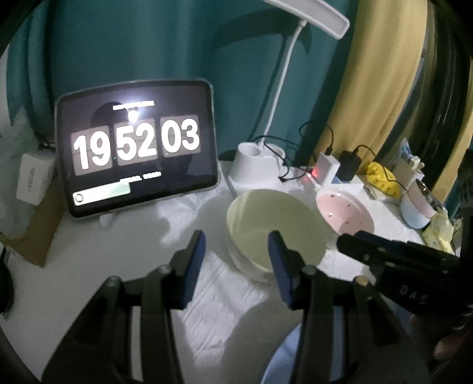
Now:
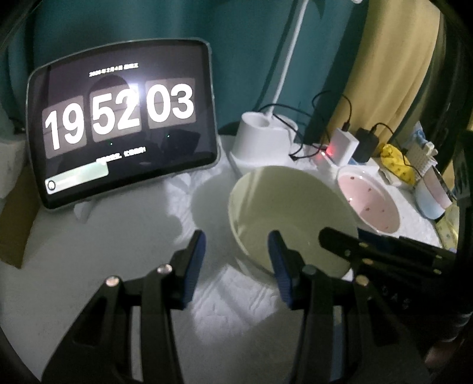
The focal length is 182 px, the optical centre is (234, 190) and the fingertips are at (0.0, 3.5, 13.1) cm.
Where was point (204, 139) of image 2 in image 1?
[207, 165]
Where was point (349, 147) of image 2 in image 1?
[331, 169]
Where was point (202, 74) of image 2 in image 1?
[206, 111]
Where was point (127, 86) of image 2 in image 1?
[145, 121]
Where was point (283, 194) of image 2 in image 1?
[269, 210]
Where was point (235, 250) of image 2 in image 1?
[233, 255]
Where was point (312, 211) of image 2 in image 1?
[294, 226]
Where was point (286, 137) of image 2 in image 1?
[275, 164]
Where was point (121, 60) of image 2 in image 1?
[139, 97]
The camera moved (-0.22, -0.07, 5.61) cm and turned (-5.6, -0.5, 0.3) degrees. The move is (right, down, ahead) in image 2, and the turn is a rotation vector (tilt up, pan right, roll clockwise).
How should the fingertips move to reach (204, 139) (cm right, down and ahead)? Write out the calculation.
Match in image 1: (207, 165)
Lens distortion: small
With the camera's turn undone = (207, 165) rotated by (5.6, 0.5, -0.3) degrees = (208, 147)
Disparity in y = 147 - 139 = 8 px, too small to triangulate
Estimated depth ≈ 22.3 cm
Right of the camera ≈ -3.9 cm
Down from the camera ≈ -6.5 cm
From the fingertips = (right, down, depth) - fingertips = (-3.9, -6.5, 22.3) - (0.0, 3.5, 13.1) = (-3.9, -10.0, 9.2) cm
Would the fingertips close on that exact spot? no
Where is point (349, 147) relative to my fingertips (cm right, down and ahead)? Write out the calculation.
Match in image 1: (331, 169)
Lens distortion: too large to triangulate
Estimated depth ≈ 25.4 cm
Right of the camera ≈ 19.2 cm
Down from the camera ≈ -7.2 cm
From the fingertips = (right, down, depth) - fingertips = (19.2, -7.2, 25.4) - (0.0, 3.5, 13.1) = (19.2, -10.7, 12.3) cm
Would the fingertips close on that exact spot? no
